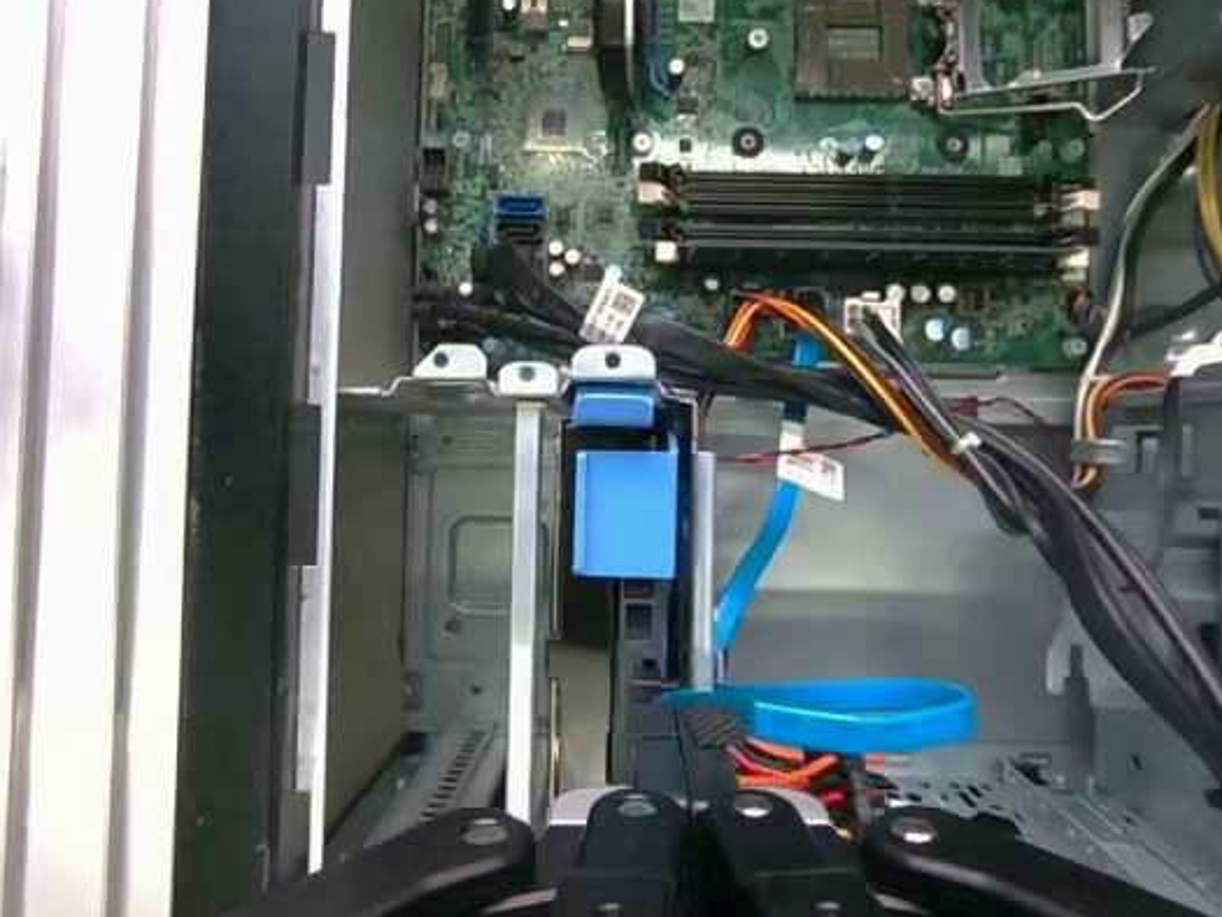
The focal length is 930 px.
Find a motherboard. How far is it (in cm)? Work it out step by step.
Pixel: (687, 36)
Endpoints: (427, 94), (1062, 94)
Size in the image = 1062 − 427 = 635 px
Real size ≈ 22.9 cm
Distance = focal length × real size ÷ size in the image = 930 × 22.9 ÷ 635 = 33.5 cm
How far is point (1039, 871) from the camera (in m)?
0.10
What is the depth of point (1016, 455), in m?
0.27
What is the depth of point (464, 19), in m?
0.34
